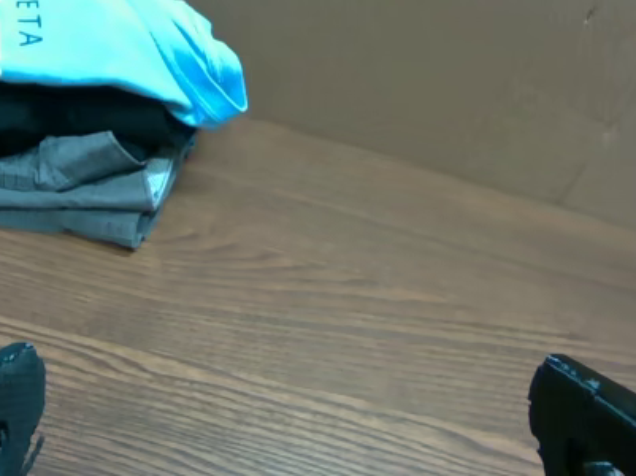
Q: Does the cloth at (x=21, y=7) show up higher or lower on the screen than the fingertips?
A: In the picture, the cloth at (x=21, y=7) appears higher than the fingertips.
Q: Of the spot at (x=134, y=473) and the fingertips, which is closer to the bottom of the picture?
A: The spot at (x=134, y=473) is closer to the bottom edge than the fingertips.
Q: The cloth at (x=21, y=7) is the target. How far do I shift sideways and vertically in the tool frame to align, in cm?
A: You'd move 18.1 centimeters to the left and 3.2 centimeters up.
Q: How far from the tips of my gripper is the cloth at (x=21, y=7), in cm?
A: About 34.5 centimeters from the cloth at (x=21, y=7).
